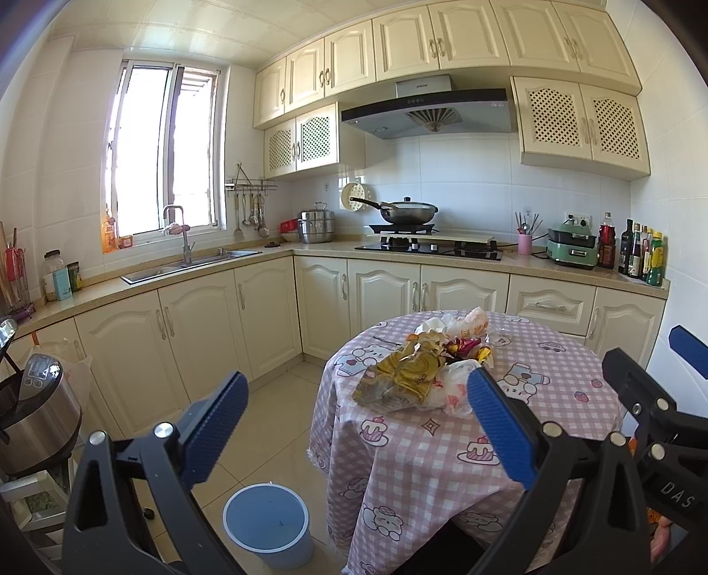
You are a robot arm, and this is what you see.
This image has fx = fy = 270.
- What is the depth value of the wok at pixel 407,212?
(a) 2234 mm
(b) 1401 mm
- b
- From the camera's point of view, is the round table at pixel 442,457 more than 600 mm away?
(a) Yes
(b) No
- b
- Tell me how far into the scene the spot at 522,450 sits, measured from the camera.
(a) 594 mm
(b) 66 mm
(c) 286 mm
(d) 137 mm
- b
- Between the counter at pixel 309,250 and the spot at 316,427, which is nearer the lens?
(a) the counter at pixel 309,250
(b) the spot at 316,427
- b
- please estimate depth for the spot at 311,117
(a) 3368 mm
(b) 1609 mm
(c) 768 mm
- b
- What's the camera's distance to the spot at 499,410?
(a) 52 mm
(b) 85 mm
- b
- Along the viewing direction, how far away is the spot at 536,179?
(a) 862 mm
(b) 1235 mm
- b
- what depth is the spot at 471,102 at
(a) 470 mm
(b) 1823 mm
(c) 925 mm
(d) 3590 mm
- c
